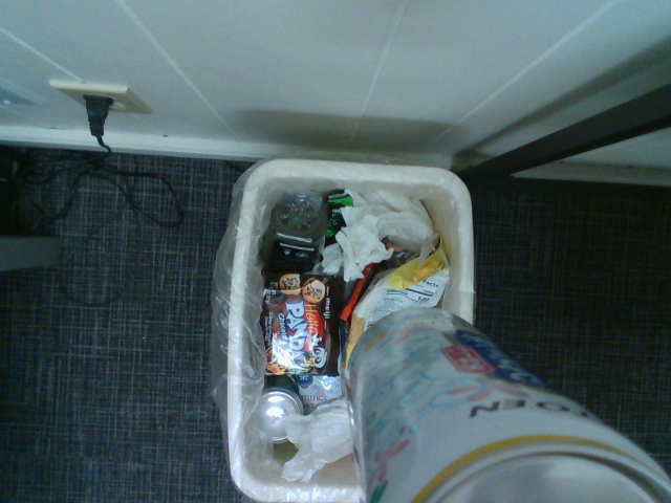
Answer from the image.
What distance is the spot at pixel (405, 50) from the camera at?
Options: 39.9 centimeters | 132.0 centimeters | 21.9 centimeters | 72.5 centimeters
39.9 centimeters
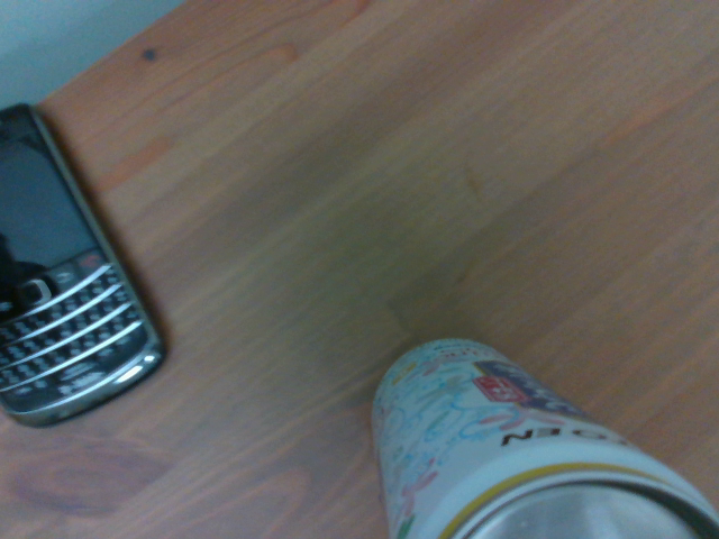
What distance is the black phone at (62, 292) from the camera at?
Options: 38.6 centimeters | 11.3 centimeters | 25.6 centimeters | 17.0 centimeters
25.6 centimeters
